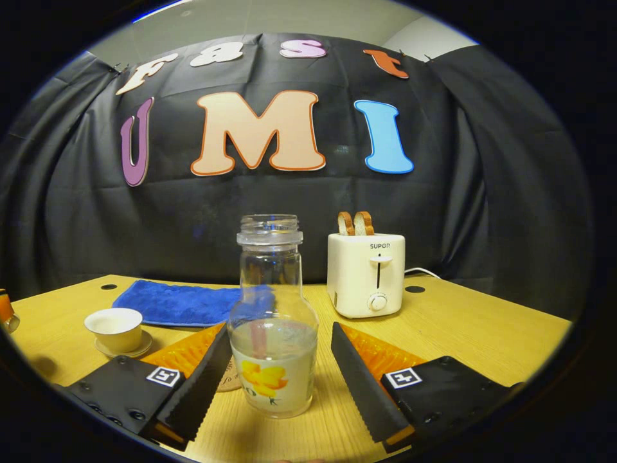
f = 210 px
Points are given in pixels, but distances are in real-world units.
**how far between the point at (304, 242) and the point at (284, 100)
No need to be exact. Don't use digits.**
fifty centimetres

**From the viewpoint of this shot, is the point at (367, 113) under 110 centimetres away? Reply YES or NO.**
YES

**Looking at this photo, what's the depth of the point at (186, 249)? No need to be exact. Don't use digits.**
fifty-three centimetres

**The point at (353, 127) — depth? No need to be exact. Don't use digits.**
fifty-four centimetres

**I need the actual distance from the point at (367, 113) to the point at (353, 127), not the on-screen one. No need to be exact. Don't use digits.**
nine centimetres

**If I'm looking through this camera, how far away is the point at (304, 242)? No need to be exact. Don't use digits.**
fifty-six centimetres

